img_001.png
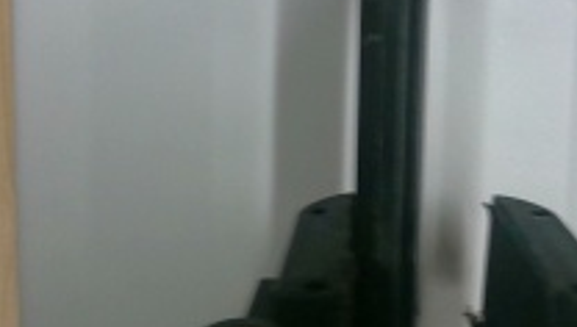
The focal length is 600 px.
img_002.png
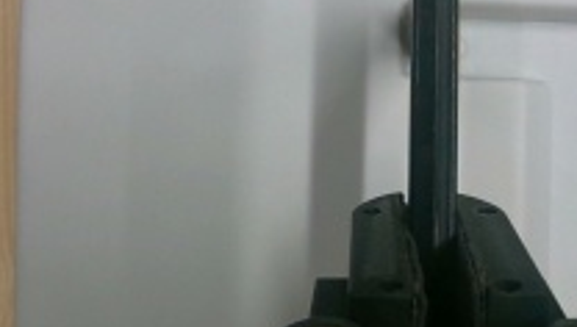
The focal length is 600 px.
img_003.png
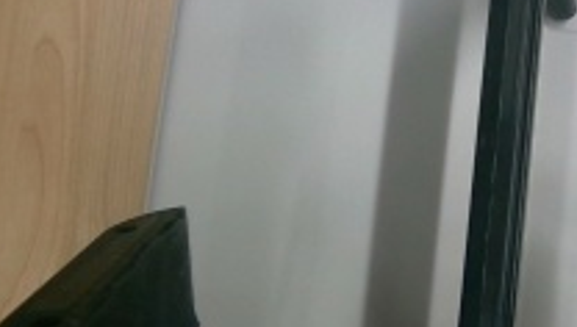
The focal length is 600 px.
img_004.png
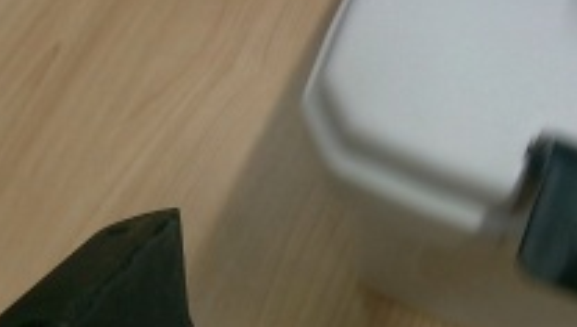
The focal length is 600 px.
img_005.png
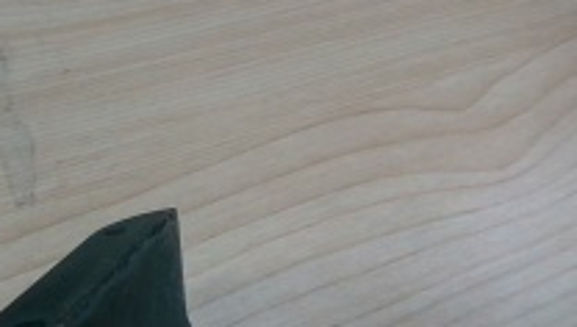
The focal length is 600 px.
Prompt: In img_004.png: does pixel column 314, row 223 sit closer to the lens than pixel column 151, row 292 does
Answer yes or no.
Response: No.

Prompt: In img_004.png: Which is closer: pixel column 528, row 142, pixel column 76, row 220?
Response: pixel column 528, row 142

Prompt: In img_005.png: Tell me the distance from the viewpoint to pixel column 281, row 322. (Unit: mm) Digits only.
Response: 133

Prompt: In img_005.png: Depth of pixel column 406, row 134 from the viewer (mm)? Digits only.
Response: 173

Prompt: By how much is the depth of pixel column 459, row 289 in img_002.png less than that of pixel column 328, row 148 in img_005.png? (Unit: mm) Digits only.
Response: 85

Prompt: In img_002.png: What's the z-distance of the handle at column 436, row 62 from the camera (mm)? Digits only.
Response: 95

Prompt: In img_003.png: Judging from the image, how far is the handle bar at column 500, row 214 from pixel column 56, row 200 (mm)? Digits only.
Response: 250

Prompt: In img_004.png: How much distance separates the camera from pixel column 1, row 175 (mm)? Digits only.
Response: 307

